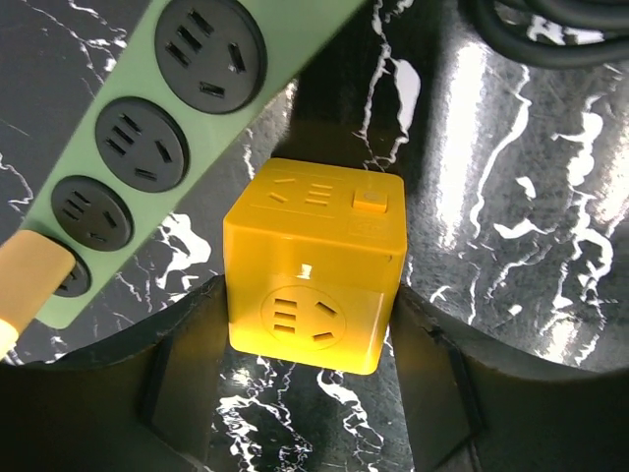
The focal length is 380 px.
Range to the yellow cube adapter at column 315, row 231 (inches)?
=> 4.7 in
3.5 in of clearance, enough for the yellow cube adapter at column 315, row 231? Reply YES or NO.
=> YES
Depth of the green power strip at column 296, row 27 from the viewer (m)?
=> 0.113 m
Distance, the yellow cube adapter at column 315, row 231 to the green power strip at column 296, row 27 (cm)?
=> 6.1 cm
